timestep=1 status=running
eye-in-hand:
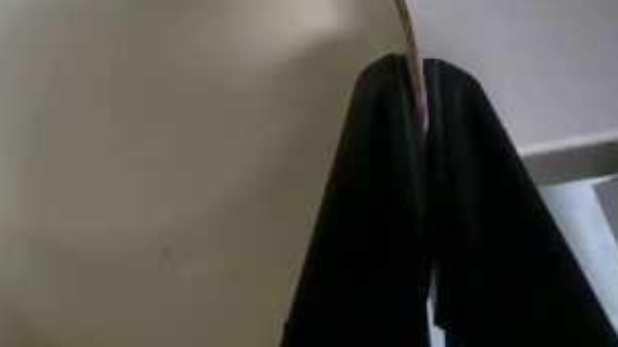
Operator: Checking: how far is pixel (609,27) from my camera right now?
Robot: 171 mm
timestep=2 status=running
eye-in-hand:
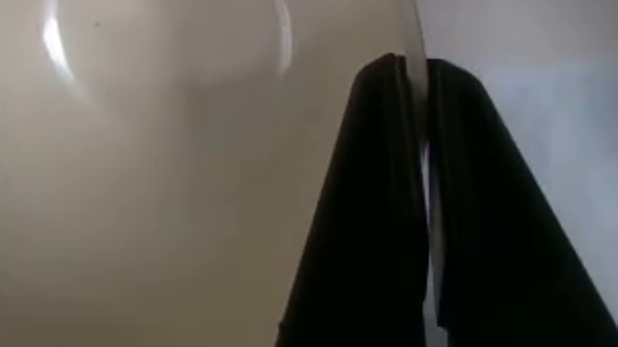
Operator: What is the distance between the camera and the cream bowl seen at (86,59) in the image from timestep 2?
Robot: 191 mm
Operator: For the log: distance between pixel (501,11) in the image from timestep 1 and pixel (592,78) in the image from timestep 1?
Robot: 31 mm
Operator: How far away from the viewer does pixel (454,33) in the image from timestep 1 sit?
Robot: 177 mm
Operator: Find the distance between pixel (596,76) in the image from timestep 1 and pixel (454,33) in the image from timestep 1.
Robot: 41 mm
